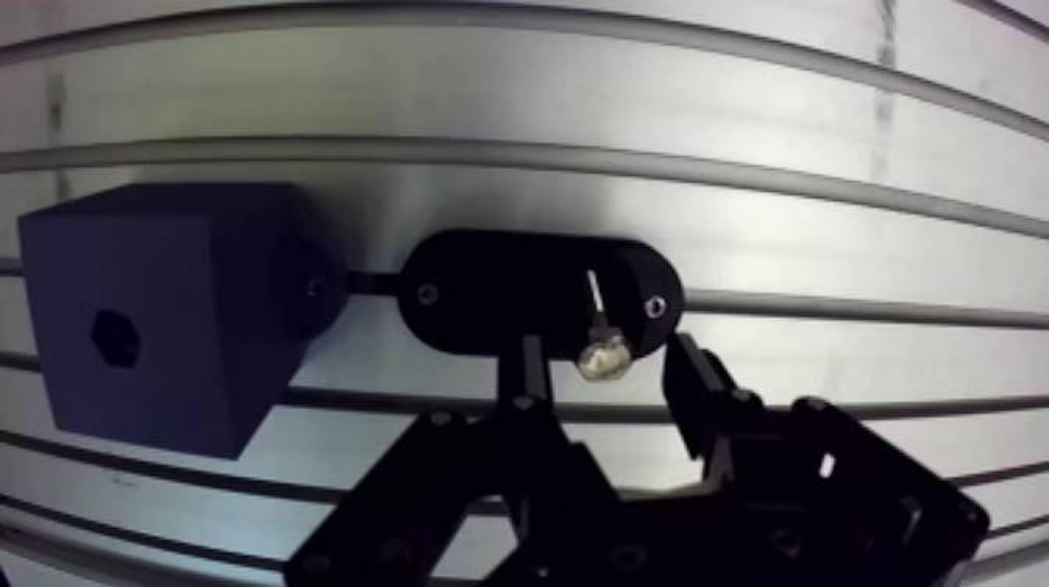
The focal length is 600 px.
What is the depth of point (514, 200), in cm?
21.2
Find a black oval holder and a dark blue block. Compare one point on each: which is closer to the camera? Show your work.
Black oval holder: at (483, 294), depth ≈ 21.0 cm
Dark blue block: at (172, 305), depth ≈ 14.8 cm
Comparison: 14.8 < 21.0
Closer to the camera: dark blue block
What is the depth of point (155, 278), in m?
0.15
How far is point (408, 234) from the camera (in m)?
0.22
